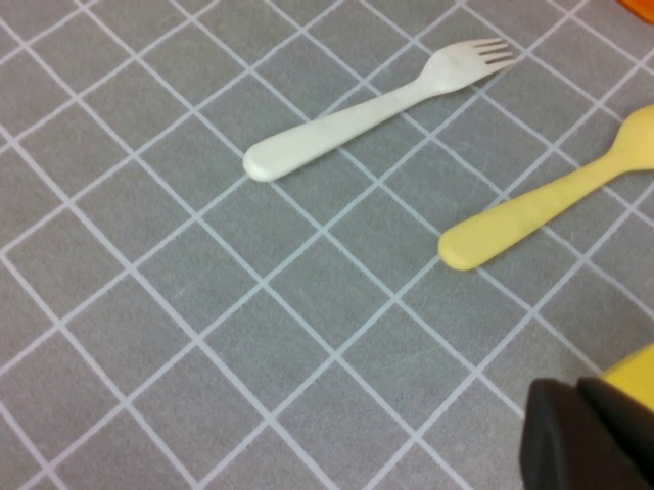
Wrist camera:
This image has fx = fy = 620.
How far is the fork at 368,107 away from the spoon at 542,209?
10.0 centimeters

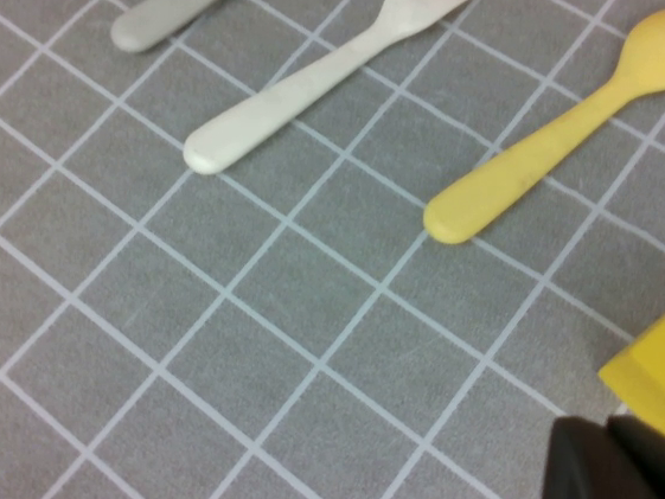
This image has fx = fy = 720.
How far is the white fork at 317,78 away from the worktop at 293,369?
12.6 centimeters

